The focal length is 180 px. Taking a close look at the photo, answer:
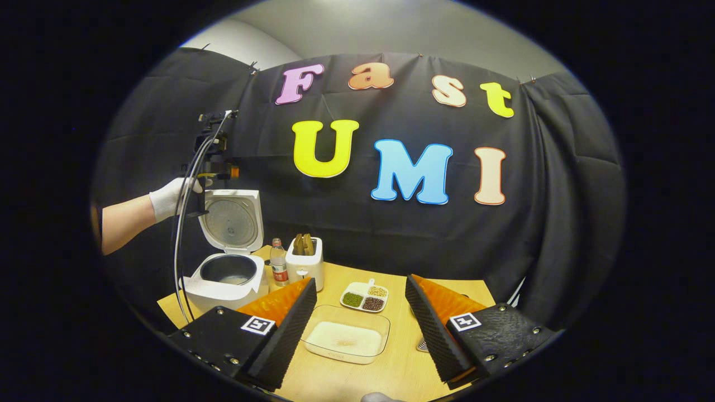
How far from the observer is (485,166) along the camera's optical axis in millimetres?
655

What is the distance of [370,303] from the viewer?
506mm

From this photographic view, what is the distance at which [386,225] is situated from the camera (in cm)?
77.1

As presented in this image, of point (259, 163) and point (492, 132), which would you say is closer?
point (492, 132)

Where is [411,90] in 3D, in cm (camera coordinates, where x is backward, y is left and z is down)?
(-67.8, -25.4, -62.9)

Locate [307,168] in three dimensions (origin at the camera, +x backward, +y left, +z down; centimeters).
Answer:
(-79.0, 23.7, -18.7)

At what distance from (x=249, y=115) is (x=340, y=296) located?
1.15 metres

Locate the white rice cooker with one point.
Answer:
[223,290]

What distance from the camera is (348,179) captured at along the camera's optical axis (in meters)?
0.78

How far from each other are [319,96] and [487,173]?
91.9cm

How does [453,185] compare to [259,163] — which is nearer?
[453,185]

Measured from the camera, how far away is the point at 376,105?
71.3cm

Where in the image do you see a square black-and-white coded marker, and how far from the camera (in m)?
(257, 325), 0.054 m

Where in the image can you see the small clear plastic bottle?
(277, 263)

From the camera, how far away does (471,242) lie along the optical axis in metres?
0.70

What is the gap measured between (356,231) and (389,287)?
1.031ft

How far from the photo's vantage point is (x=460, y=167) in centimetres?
68.7

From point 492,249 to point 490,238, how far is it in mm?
73

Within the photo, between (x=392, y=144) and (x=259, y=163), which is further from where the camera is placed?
(x=259, y=163)

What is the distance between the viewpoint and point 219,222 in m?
0.47
